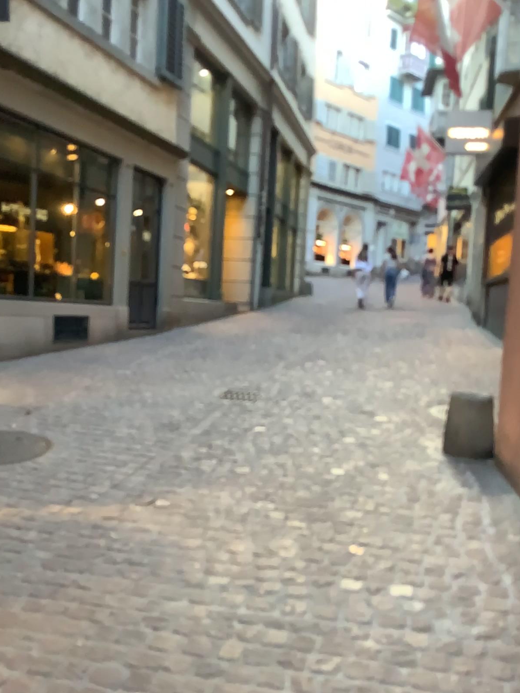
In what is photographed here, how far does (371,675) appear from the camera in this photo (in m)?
2.06

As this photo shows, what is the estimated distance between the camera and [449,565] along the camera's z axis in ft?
9.20

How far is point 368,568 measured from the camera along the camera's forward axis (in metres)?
2.76

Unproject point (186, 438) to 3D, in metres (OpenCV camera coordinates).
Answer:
(-0.50, 0.62, 4.62)

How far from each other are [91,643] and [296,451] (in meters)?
2.30

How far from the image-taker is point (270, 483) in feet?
12.4

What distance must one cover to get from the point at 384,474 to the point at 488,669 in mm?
1839

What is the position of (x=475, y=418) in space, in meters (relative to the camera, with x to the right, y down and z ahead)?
(1.37, 0.46, 4.33)

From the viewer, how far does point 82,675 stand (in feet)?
6.71

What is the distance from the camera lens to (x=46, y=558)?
283 cm

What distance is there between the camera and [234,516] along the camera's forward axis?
3314mm

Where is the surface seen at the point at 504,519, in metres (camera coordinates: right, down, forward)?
(1.19, 0.84, 3.30)

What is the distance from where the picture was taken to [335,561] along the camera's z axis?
2822mm

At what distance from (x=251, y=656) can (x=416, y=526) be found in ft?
4.26

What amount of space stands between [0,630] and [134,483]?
1475mm

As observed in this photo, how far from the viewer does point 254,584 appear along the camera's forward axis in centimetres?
263
